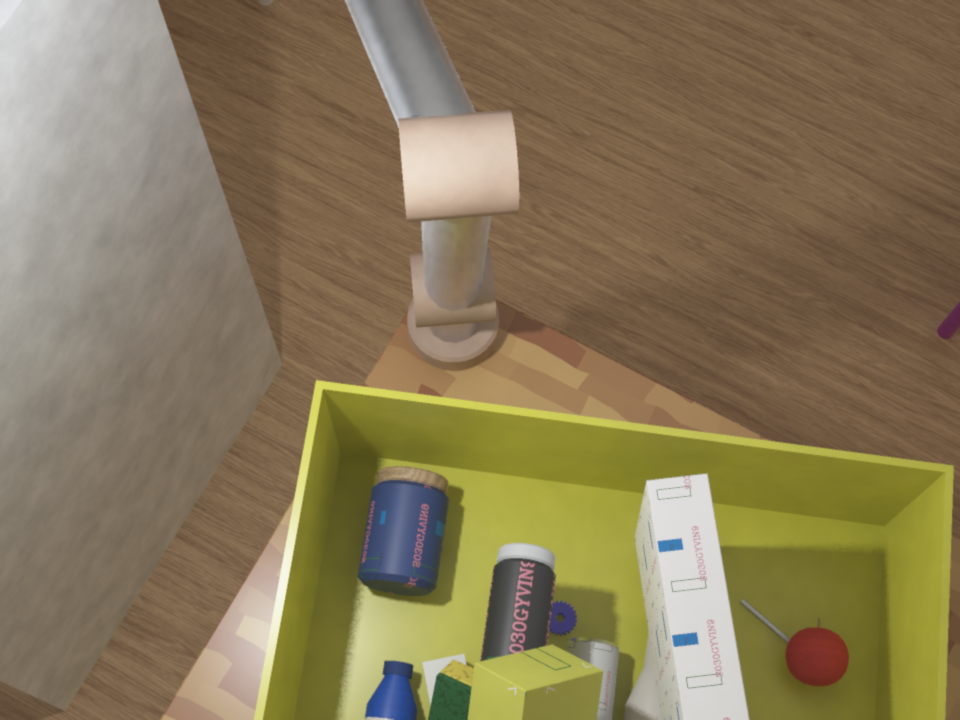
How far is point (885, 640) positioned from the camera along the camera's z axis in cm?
154.3

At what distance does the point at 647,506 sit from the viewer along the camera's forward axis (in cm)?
137.9

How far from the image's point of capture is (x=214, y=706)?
154.4 cm

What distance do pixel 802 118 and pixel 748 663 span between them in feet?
4.437

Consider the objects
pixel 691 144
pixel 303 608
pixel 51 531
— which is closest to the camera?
pixel 303 608

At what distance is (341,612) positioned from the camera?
1574mm

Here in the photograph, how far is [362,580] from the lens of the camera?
1535 mm

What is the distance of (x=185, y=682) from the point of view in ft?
5.091

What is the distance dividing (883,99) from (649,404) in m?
1.252

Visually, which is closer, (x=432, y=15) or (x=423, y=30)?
(x=423, y=30)

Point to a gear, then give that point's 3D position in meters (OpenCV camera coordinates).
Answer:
(567, 621), at (0.090, 0.270, 1.565)

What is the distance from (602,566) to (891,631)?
0.298m

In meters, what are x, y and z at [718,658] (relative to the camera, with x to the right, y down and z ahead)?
(0.204, 0.256, 1.299)

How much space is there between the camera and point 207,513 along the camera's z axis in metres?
2.411

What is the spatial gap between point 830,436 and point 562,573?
1.003 meters

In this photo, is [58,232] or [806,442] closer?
[58,232]

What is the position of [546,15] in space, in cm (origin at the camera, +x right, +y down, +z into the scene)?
(11.9, -61.9, 272.3)

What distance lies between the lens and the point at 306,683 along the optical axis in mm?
1550
